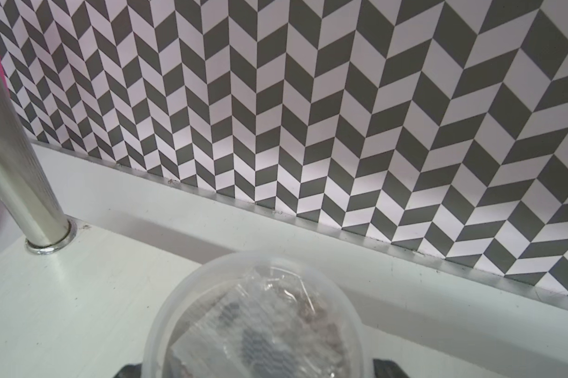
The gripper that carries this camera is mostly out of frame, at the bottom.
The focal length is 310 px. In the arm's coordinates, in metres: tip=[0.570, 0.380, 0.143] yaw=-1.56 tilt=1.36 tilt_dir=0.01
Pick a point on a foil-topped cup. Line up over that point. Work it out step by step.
Foil-topped cup: at (257, 339)
Spot straight below the gripper: (242, 373)
Offset right in the picture ≈ 0.005 m
Offset up in the picture ≈ 0.004 m
Picture right, in the arm's axes = (cos(yaw), sin(yaw)) = (cos(-1.56), sin(-1.56)) = (0.011, -1.000)
Picture up, in the arm's axes = (-sin(yaw), cos(yaw)) = (1.000, 0.011)
Move = offset right × picture right + offset up × picture up = 0.005 × (0.011, -1.000) + 0.004 × (1.000, 0.011) = (0.004, -0.005) m
Goal = tip + move = (0.570, 0.380) + (0.004, -0.005) = (0.574, 0.375) m
Length of the move = √(0.004² + (-0.005)²) = 0.006 m
Lined up to begin with (within 0.02 m)? 0.006 < 0.02, so yes
